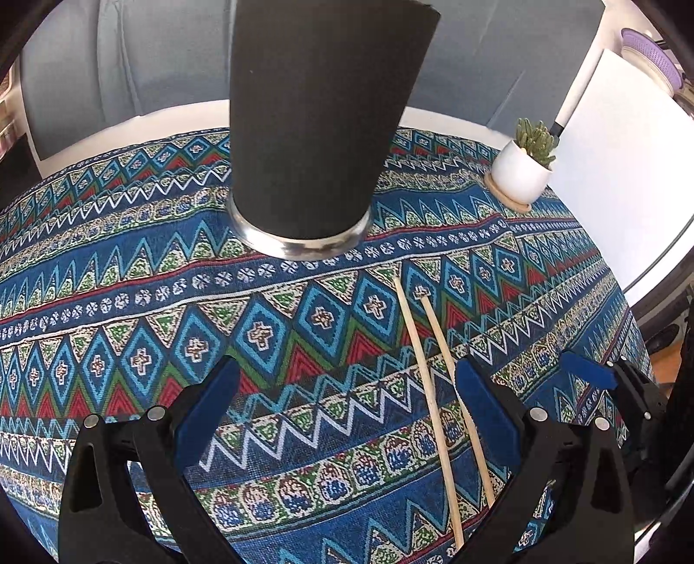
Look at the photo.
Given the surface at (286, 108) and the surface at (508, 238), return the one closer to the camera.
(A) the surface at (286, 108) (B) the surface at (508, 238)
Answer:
A
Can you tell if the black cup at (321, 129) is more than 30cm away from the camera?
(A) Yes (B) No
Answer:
B
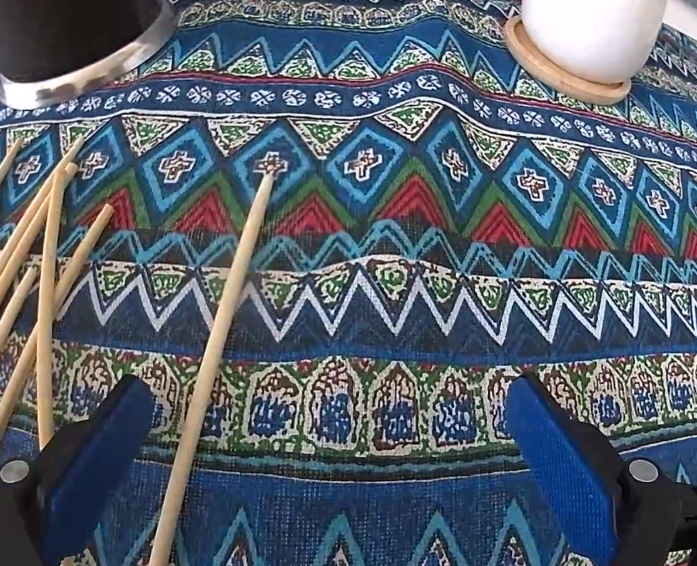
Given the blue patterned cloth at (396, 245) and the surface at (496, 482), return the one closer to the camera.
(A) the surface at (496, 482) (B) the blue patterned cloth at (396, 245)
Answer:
A
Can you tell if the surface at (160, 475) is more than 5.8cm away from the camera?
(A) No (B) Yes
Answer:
B
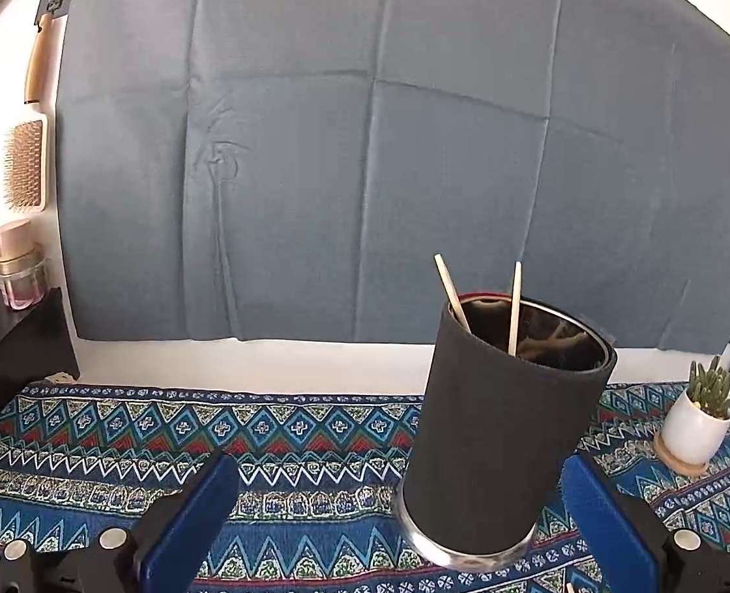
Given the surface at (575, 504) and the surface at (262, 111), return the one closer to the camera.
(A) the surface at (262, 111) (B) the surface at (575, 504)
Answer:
B
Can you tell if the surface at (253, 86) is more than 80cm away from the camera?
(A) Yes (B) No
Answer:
B
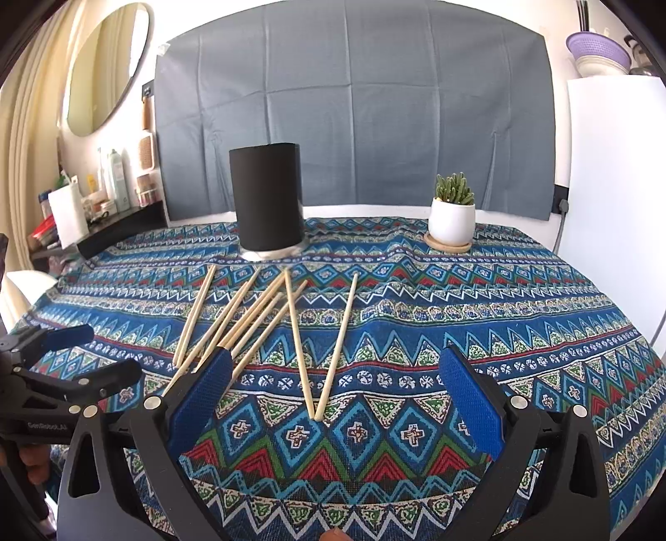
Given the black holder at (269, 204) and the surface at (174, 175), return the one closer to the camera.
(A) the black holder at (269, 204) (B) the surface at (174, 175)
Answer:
A
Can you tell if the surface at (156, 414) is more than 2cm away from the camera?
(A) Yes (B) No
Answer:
A
